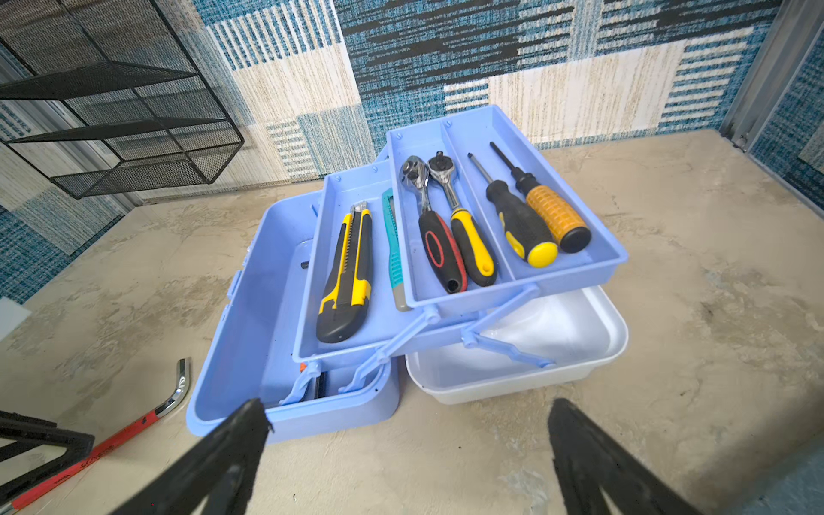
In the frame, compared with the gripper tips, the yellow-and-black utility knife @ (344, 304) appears higher.
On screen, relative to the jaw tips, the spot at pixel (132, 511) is lower.
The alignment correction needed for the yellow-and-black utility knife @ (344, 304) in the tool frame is 4.5 centimeters left and 4.4 centimeters down.
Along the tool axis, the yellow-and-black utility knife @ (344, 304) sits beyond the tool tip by 11.9 centimeters.
